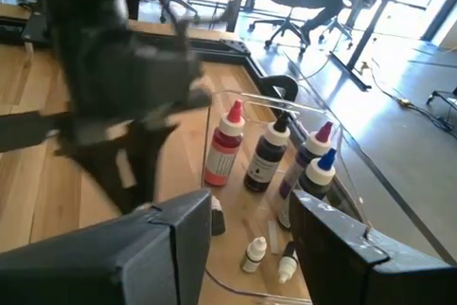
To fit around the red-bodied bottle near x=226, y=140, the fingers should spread 0.033 meters.
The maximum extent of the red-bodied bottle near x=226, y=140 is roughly 0.115 meters.
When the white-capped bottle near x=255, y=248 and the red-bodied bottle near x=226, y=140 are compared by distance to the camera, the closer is the white-capped bottle.
